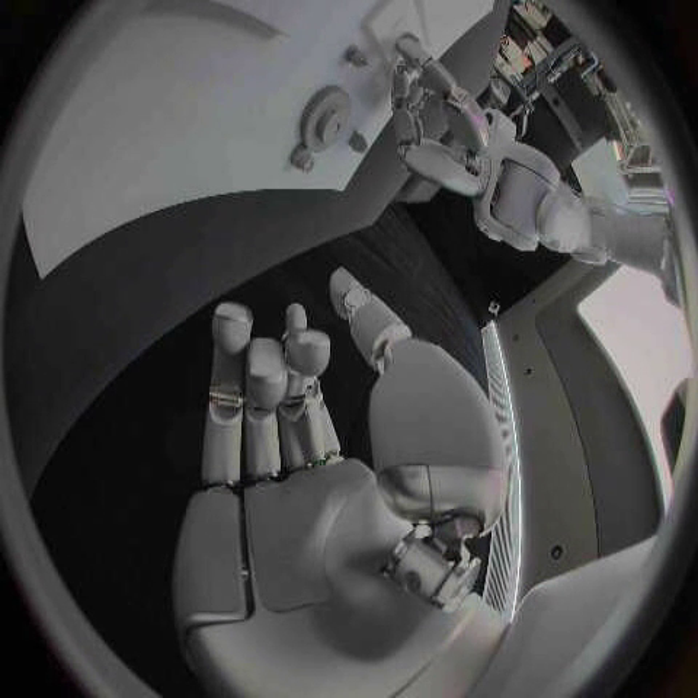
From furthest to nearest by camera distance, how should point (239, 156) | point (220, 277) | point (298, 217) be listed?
point (298, 217), point (220, 277), point (239, 156)

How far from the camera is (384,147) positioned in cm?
30.4

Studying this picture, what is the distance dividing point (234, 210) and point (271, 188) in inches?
1.72

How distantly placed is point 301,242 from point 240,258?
0.530 feet

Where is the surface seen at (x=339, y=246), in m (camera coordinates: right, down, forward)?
(-0.029, -0.668, 1.532)

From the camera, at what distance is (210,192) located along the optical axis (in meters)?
0.122

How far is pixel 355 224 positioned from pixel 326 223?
8.62 inches

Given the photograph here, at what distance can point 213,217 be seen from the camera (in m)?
0.150

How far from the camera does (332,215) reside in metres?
0.392

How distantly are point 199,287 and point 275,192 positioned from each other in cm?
13.3

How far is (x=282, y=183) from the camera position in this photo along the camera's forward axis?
0.189 meters

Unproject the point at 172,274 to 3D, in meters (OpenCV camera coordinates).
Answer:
(-0.172, -0.060, 0.148)

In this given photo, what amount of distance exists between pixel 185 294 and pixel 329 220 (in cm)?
31.8

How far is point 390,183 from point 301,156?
475 millimetres

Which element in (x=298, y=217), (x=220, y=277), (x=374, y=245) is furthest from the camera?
(x=374, y=245)

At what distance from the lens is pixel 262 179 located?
16.0cm

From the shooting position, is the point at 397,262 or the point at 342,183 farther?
the point at 397,262

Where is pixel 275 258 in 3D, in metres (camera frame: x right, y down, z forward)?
(-0.122, -0.130, 0.328)

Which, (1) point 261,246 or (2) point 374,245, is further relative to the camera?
(2) point 374,245

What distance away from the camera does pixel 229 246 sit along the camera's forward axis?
0.203 meters

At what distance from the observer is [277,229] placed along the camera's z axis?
264 mm

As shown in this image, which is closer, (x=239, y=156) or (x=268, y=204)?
(x=239, y=156)

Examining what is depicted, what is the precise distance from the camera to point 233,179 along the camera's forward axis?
0.132 metres
